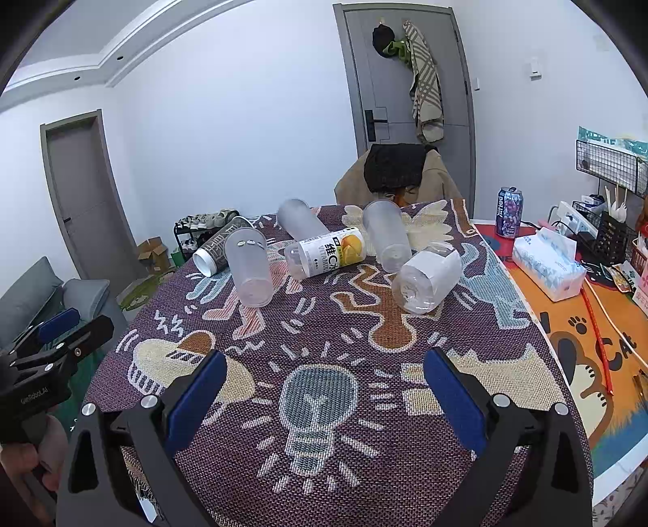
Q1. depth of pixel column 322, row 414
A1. It's about 21.5 cm away.

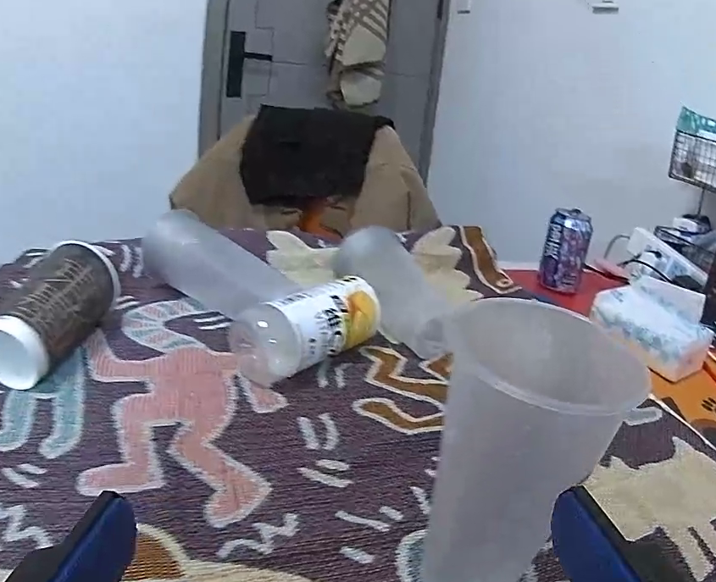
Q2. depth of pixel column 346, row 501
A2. It's about 30.7 cm away.

